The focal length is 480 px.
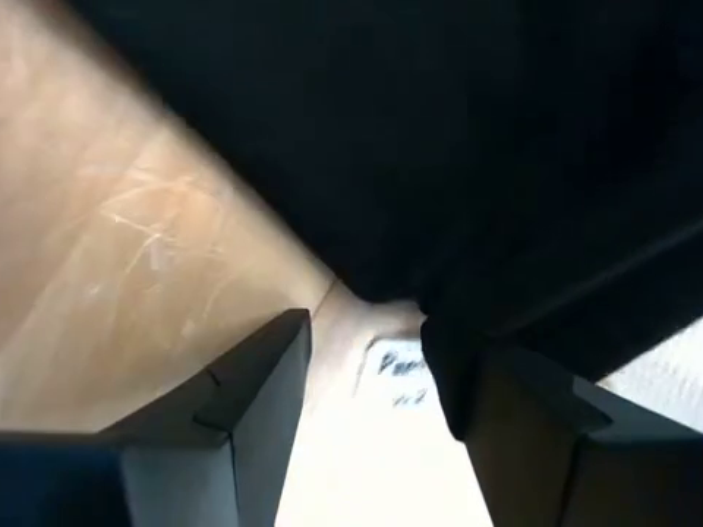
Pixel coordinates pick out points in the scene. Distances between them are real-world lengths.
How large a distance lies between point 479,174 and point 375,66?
41 mm

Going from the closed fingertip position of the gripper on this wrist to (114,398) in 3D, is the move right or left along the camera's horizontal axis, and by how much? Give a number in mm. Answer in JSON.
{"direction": "left", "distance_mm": 47}

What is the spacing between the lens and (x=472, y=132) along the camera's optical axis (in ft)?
0.383

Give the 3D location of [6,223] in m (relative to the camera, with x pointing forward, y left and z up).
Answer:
(0.064, 0.049, 0.006)

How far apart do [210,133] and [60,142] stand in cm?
2.3

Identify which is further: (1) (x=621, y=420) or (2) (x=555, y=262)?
(2) (x=555, y=262)

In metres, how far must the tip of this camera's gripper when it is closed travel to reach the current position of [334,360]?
0.012

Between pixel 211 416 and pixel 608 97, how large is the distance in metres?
0.121

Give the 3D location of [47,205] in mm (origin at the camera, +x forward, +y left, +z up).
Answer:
(67, 45, 9)

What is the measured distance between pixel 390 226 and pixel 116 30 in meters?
0.068

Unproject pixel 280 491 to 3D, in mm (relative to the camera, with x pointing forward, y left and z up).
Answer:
(91, 14, -45)

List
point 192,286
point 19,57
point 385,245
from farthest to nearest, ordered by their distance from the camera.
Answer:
1. point 385,245
2. point 192,286
3. point 19,57

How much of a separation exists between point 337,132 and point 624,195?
7.5 centimetres

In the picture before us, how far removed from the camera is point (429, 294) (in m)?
0.126

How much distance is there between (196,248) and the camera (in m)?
0.085

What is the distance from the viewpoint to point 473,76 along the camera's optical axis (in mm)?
112

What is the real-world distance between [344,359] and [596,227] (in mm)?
70

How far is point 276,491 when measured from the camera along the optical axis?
88 mm

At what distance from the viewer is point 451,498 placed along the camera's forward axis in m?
0.183

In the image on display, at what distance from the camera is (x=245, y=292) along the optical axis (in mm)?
95

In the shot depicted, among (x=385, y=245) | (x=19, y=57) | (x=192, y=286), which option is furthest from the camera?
(x=385, y=245)

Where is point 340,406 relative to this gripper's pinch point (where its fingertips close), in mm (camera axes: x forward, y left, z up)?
(14, 7, -18)

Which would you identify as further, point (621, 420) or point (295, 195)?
point (295, 195)

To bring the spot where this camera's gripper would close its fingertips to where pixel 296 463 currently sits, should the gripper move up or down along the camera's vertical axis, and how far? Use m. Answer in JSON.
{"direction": "down", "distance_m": 0.032}

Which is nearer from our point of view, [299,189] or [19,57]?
[19,57]

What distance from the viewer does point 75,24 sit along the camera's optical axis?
0.208ft

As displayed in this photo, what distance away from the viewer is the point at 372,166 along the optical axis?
10.5 cm
